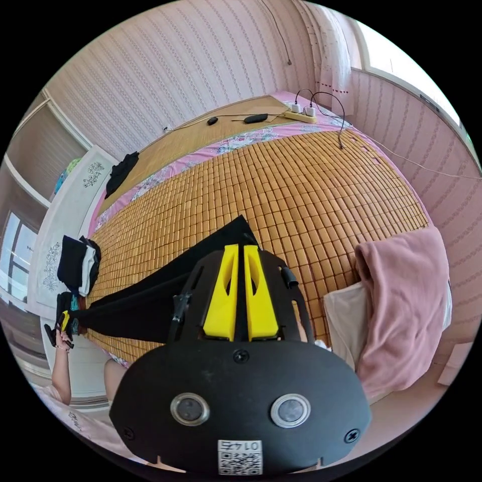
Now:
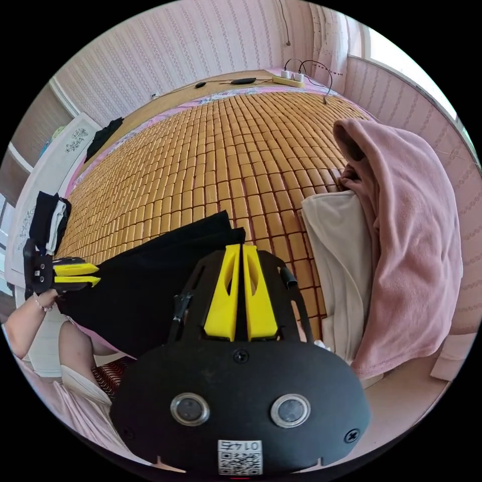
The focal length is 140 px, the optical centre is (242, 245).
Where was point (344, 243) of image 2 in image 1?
[349, 327]
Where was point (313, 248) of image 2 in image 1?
[329, 327]
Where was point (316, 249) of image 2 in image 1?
[331, 328]
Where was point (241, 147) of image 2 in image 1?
[274, 230]
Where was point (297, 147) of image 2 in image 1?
[322, 229]
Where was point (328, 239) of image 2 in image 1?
[339, 324]
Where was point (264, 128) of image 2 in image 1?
[291, 203]
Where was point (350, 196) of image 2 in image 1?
[360, 289]
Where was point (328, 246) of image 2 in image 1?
[338, 330]
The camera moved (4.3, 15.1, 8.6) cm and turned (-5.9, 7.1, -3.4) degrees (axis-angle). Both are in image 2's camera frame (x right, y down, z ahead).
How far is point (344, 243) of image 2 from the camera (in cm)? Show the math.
Match in image 1: (349, 327)
Lens distortion: too large to triangulate
Depth ≈ 15.1 cm
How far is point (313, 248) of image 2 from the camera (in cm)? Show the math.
Match in image 1: (329, 327)
Lens distortion: too large to triangulate
Depth ≈ 18.4 cm
